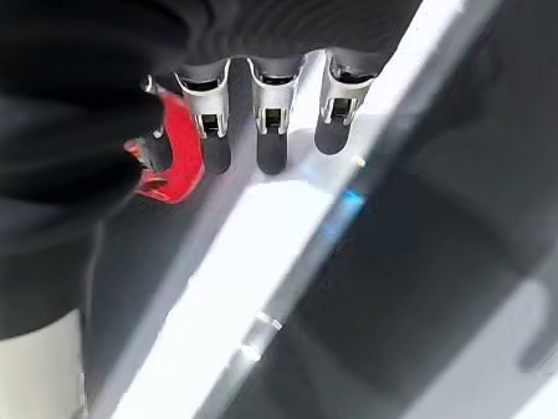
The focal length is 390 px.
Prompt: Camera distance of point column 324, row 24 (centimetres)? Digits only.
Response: 7.7

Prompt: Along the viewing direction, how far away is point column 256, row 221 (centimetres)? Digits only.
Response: 14.7

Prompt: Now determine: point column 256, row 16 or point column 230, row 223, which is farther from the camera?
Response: point column 230, row 223

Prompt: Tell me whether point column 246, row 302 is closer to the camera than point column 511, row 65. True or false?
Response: true

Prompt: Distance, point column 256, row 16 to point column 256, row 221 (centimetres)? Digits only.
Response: 8.8

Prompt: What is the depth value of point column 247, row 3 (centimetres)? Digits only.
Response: 6.3

